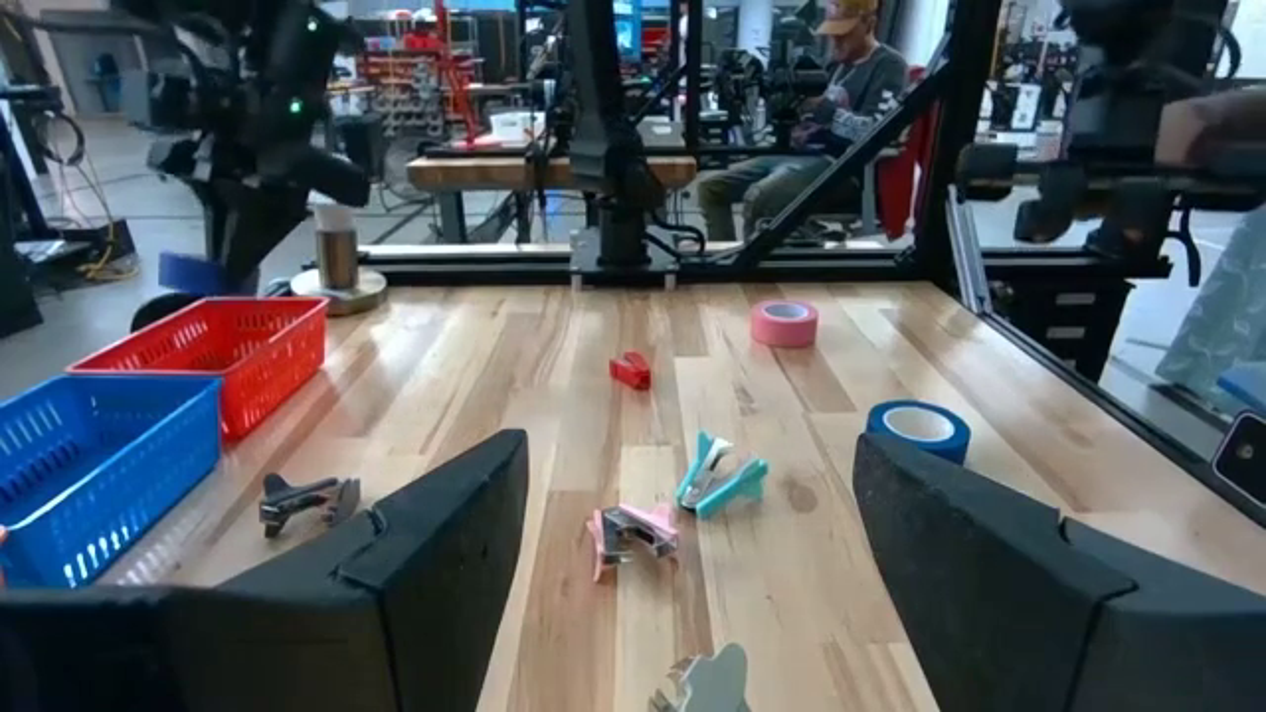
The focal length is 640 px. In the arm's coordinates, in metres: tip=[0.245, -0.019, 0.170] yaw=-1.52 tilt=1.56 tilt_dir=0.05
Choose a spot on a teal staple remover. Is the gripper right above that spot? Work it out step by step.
Teal staple remover: at (705, 493)
Spot straight below the gripper: below the image
Gap right in the image ≈ 0.030 m
Gap up in the image ≈ 0.235 m
Image right, in the arm's axes = (cos(yaw), sin(yaw)) = (cos(-1.52), sin(-1.52)) = (0.051, -0.999)
Image up, in the arm's axes = (-sin(yaw), cos(yaw)) = (0.999, 0.051)
Move = gap right · image right + gap up · image up = 0.030 · (0.051, -0.999) + 0.235 · (0.999, 0.051) = (0.236, -0.018) m
New position = tip + move = (0.245, -0.019) + (0.236, -0.018) = (0.481, -0.037) m
Distance to move = √(0.236² + (-0.018)²) = 0.237 m
Lined up (within 0.02 m)? 0.237 ≥ 0.02, so no
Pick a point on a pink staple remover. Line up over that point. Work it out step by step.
Pink staple remover: at (618, 525)
Spot straight below the gripper: below the image
Gap right in the image ≈ -0.021 m
Gap up in the image ≈ 0.199 m
Image right, in the arm's axes = (cos(yaw), sin(yaw)) = (cos(-1.52), sin(-1.52)) = (0.051, -0.999)
Image up, in the arm's axes = (-sin(yaw), cos(yaw)) = (0.999, 0.051)
Move = gap right · image right + gap up · image up = -0.021 · (0.051, -0.999) + 0.199 · (0.999, 0.051) = (0.198, 0.031) m
New position = tip + move = (0.245, -0.019) + (0.198, 0.031) = (0.443, 0.012) m
Distance to move = √(0.198² + 0.031²) = 0.200 m
Already lined up (within 0.02 m)? 0.200 ≥ 0.02, so no
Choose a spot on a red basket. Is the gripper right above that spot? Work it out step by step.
Red basket: at (258, 362)
Spot straight below the gripper: below the image
Gap right in the image ≈ -0.282 m
Gap up in the image ≈ 0.331 m
Image right, in the arm's axes = (cos(yaw), sin(yaw)) = (cos(-1.52), sin(-1.52)) = (0.051, -0.999)
Image up, in the arm's axes = (-sin(yaw), cos(yaw)) = (0.999, 0.051)
Move = gap right · image right + gap up · image up = -0.282 · (0.051, -0.999) + 0.331 · (0.999, 0.051) = (0.316, 0.299) m
New position = tip + move = (0.245, -0.019) + (0.316, 0.299) = (0.561, 0.280) m
Distance to move = √(0.316² + 0.299²) = 0.435 m
Lined up (within 0.02 m)? 0.435 ≥ 0.02, so no
